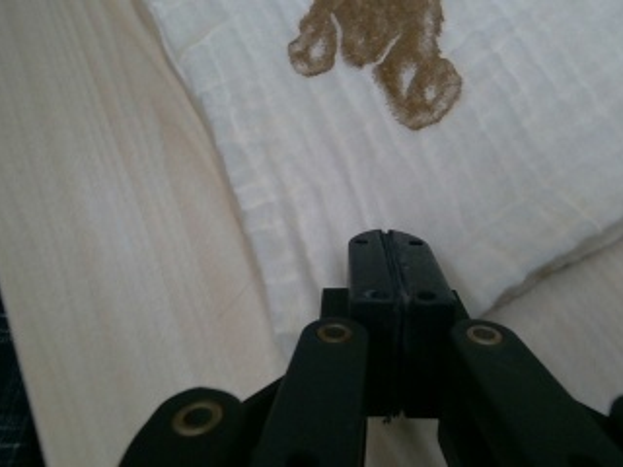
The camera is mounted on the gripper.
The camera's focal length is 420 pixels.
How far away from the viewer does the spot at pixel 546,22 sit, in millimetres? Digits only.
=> 131
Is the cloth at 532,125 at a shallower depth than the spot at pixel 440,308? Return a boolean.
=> False
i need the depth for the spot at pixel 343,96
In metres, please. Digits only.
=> 0.135
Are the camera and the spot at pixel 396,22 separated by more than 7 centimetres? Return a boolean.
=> True
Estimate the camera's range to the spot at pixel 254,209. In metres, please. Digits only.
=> 0.128
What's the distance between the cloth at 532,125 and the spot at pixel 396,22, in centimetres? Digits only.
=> 5.8
